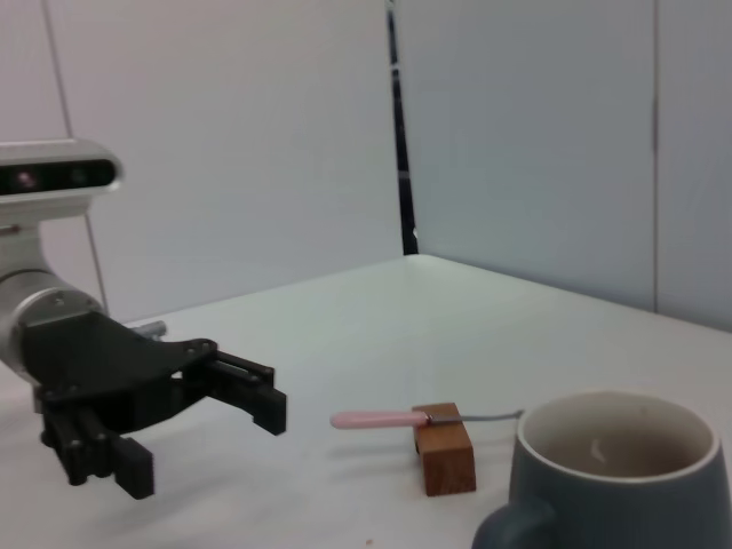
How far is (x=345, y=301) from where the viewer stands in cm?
79.3

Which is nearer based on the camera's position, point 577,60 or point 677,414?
point 677,414

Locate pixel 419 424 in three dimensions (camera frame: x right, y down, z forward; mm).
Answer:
(28, 91, 425)

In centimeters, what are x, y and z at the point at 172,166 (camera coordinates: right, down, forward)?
(-22.5, -12.2, 77.6)

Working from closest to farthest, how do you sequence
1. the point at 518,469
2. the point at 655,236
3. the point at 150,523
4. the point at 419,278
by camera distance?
the point at 518,469 < the point at 150,523 < the point at 655,236 < the point at 419,278

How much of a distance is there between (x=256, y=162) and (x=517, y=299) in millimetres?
344

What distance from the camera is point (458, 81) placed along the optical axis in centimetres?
82.4

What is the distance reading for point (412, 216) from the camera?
985mm

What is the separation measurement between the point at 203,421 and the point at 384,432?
0.144 meters

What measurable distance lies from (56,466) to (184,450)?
0.087 metres

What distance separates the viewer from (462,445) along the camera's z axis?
39.3cm

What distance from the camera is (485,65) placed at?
0.776 meters

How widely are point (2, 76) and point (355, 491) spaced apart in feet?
1.781

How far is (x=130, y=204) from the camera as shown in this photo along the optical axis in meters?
0.763

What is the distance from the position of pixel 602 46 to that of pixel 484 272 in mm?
308

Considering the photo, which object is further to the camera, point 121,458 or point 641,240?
point 641,240

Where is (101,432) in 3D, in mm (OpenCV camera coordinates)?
(-116, 67, 297)

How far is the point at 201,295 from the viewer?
0.828 meters

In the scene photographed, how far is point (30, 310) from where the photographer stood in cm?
38.8

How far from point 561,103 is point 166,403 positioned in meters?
0.515

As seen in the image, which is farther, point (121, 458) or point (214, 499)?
point (214, 499)

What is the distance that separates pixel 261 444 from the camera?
481 mm

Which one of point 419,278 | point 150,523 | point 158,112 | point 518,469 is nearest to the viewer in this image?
point 518,469
